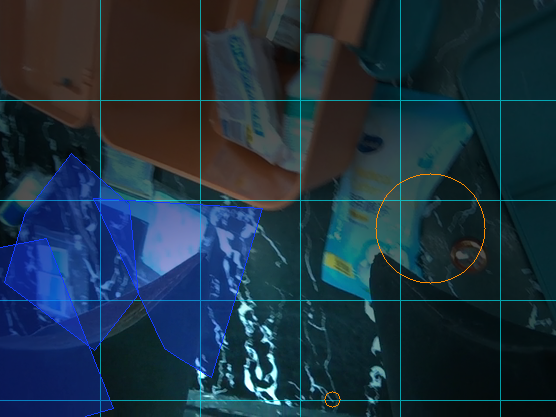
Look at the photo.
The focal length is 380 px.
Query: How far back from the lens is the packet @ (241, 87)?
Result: 0.277 m
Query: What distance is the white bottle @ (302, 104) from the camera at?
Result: 0.275 m
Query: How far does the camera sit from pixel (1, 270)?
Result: 0.565 m
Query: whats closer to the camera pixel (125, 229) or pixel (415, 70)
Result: pixel (415, 70)
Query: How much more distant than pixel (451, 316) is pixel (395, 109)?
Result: 0.201 m
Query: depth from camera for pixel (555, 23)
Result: 0.239 m
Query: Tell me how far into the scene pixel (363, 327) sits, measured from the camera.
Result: 0.338 m
